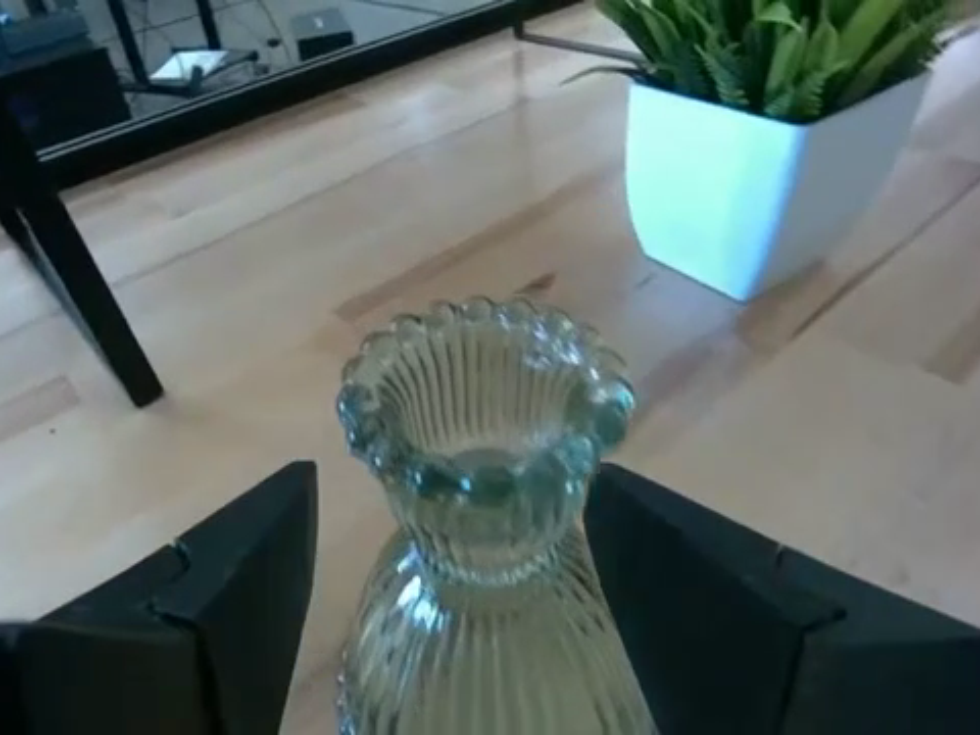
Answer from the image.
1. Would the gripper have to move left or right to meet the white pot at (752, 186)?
Confirmed: right.
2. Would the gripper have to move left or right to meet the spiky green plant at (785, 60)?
Confirmed: right.
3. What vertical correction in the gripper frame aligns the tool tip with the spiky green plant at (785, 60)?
Go 3.0 inches up.
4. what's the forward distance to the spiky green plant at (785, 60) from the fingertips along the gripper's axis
About 4.1 inches along the axis.
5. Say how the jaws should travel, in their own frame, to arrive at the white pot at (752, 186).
You'd move 3.9 inches right, 1.6 inches up and 4.5 inches forward.
